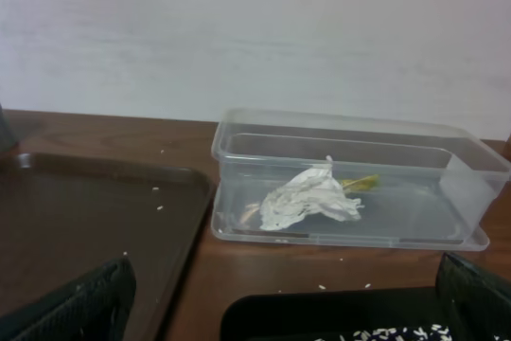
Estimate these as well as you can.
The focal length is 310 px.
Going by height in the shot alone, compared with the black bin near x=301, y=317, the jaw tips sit higher.
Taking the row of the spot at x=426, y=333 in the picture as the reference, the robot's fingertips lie above it.
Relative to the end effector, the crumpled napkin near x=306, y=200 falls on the right.
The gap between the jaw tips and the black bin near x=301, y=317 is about 17.0 cm.
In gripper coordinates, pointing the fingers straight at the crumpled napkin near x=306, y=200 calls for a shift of 2.7 cm to the right and 9.6 cm down.
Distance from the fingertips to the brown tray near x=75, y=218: 33.3 cm.
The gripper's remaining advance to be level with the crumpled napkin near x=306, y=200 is 21.5 cm.
